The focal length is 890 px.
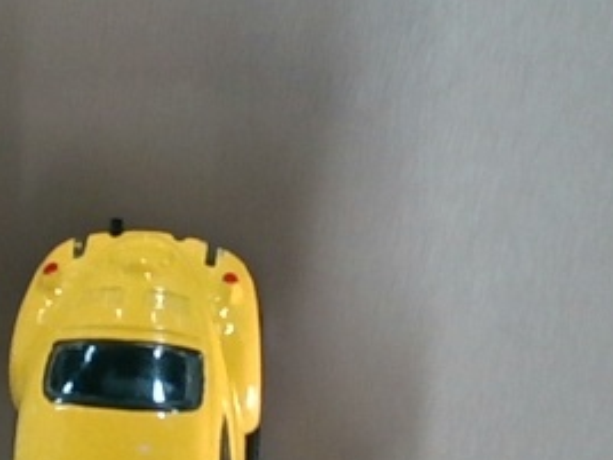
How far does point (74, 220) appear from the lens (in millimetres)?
167

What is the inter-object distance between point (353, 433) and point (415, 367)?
18mm

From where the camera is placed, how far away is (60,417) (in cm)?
14.1

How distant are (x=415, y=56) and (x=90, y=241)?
69 millimetres

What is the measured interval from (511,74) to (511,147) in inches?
0.53

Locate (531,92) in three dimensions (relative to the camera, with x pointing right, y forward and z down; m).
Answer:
(0.041, 0.169, -0.025)

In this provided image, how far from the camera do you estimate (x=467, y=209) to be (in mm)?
172

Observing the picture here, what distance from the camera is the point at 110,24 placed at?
0.534 feet

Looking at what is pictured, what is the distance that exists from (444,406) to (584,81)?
0.216ft

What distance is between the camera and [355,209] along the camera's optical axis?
170 millimetres

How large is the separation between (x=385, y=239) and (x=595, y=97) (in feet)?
0.151

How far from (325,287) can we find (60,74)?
0.212ft

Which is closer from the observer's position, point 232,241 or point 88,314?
point 88,314

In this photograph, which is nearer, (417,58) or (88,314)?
(88,314)

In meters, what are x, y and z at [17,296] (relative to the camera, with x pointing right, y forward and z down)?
(-0.056, 0.168, 0.013)

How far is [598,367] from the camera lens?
17.7cm

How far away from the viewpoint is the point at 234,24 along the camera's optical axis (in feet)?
0.539

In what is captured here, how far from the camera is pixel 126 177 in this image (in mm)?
166

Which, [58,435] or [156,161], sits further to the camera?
[156,161]

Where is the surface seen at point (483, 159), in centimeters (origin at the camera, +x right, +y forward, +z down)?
(3.2, 17.0, -1.3)

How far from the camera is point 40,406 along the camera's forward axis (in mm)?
141
